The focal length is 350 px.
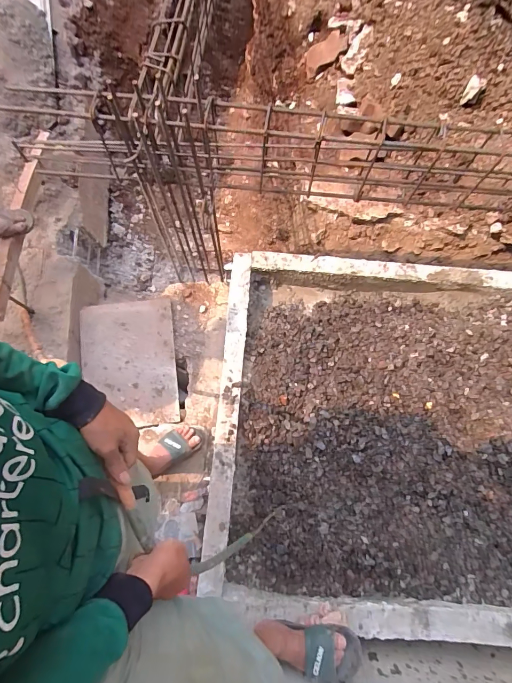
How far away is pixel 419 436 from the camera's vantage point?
48.31 inches

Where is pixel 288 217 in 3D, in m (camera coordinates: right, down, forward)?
(0.161, -0.635, 1.851)

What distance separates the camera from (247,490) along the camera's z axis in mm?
1126

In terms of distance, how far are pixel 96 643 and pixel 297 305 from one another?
1.230 m

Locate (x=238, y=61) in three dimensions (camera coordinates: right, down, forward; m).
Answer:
(-0.113, -1.724, 2.237)

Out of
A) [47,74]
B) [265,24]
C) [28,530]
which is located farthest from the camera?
[265,24]

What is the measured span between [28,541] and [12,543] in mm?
19

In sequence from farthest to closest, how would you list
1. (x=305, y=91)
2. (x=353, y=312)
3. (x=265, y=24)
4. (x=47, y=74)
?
(x=265, y=24)
(x=305, y=91)
(x=47, y=74)
(x=353, y=312)

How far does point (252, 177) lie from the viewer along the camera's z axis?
1.252m

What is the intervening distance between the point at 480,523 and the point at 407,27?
2203mm

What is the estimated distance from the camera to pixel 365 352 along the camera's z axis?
133.2 centimetres

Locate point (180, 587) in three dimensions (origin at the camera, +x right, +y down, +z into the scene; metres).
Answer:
(-0.106, 0.343, 0.478)

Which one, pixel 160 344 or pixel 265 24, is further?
pixel 265 24

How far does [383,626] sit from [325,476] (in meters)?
0.420

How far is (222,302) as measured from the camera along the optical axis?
1.536 meters

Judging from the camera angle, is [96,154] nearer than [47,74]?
Yes

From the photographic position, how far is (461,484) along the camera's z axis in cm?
120.2

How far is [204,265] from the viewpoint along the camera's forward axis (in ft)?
6.202

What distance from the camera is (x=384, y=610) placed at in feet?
3.305

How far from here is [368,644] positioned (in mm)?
1051

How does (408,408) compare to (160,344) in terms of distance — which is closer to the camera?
(408,408)

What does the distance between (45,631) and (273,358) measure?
0.979 metres

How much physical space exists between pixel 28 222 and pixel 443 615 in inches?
72.41
